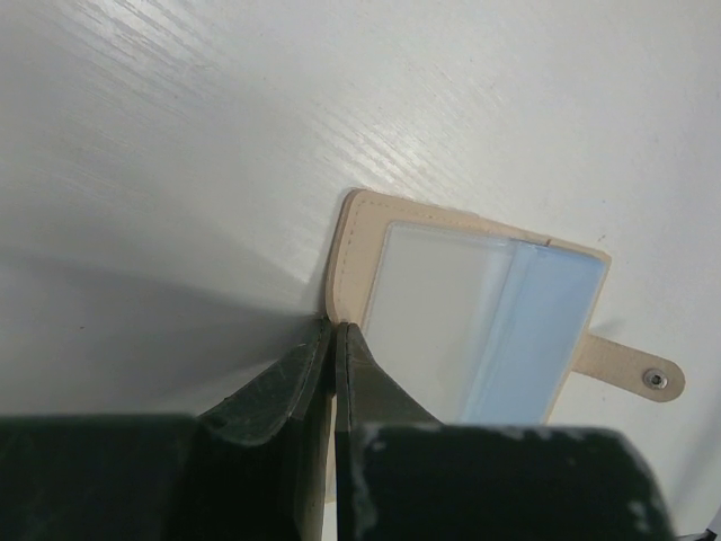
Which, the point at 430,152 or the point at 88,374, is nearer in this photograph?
the point at 88,374

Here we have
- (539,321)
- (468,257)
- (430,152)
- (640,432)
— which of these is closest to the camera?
(430,152)

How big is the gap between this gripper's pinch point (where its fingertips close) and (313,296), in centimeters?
1.3

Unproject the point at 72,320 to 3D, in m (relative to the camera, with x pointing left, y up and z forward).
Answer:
(0.066, -0.011, 0.109)

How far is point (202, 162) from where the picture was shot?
4.45 inches

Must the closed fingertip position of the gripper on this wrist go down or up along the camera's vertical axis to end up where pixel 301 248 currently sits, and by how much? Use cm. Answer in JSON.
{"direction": "up", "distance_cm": 2.4}

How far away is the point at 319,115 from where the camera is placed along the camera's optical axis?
12.5cm

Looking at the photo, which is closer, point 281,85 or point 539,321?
point 281,85

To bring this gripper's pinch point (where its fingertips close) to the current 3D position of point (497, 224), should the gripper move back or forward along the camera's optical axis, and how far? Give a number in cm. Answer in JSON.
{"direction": "forward", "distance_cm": 2.9}

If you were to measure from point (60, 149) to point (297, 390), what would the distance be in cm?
6.8

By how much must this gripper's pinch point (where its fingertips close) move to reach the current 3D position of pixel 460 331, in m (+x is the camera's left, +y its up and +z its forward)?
(-0.045, -0.006, 0.041)

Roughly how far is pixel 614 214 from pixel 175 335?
196 mm

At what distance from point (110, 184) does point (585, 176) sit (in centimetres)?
17.6

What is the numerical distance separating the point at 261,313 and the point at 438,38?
9.1 cm

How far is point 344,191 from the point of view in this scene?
138 millimetres

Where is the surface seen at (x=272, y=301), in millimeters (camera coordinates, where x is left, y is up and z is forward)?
(25, -9, 138)

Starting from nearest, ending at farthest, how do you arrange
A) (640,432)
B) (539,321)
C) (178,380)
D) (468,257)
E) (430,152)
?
(178,380), (430,152), (468,257), (539,321), (640,432)

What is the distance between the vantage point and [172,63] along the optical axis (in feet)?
0.335

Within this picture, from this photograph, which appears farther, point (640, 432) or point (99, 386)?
point (640, 432)

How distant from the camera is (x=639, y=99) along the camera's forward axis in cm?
20.2

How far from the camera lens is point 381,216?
0.482 ft

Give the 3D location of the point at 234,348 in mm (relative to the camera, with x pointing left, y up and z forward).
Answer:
(35, -22, 136)

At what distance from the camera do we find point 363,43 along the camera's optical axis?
125 millimetres

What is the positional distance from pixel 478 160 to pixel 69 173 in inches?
4.67

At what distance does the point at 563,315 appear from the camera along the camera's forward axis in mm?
226

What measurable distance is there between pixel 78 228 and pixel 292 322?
62mm

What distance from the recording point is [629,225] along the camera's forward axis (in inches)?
9.28
